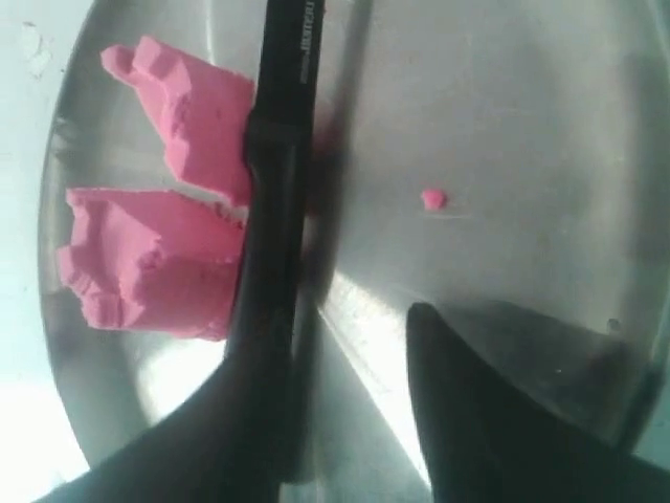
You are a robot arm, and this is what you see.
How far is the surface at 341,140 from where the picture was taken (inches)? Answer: Close to 6.4 inches.
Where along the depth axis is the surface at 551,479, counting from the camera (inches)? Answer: Roughly 2.5 inches from the viewpoint.
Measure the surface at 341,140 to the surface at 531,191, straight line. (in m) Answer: roughly 0.061 meters
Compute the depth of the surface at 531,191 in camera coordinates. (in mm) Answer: 128 millimeters.
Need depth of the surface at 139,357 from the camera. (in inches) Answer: About 8.3 inches.
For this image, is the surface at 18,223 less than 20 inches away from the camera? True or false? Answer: true
